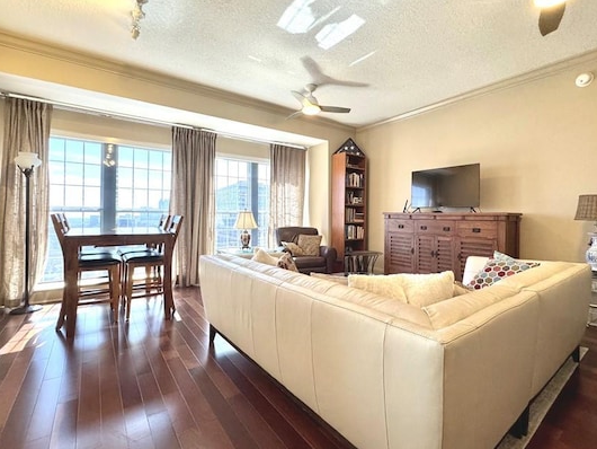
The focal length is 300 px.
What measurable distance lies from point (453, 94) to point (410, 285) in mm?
3578

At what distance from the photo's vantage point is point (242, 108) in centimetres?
437

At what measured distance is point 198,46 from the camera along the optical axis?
300 centimetres

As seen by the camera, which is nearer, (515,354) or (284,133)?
(515,354)

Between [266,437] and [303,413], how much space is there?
10.3 inches

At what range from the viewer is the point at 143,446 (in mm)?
1492

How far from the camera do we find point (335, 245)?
535cm

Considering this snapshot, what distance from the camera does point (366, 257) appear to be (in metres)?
4.98

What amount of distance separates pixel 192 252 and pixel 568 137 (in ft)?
16.6

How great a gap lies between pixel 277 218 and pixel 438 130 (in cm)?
307

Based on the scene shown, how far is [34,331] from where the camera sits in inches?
115

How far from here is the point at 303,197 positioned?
19.3 feet

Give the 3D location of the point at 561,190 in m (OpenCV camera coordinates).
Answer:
(2.93, -0.39, 3.15)

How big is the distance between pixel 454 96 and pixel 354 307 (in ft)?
13.3

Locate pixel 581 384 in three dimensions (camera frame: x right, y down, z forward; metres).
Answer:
(1.92, 1.07, 1.95)

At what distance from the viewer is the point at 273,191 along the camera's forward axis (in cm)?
549

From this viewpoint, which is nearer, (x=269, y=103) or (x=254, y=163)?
(x=269, y=103)

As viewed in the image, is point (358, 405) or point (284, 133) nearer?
point (358, 405)

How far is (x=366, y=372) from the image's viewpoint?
1.10 m

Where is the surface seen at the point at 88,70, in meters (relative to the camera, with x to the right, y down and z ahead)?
(-2.28, -1.69, 3.30)

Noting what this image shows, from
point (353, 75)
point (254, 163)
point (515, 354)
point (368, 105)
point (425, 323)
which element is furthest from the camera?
point (254, 163)

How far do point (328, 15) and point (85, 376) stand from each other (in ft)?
10.7

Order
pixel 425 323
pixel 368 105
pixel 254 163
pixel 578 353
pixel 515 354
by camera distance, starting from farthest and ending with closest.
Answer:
pixel 254 163 > pixel 368 105 > pixel 578 353 > pixel 515 354 > pixel 425 323
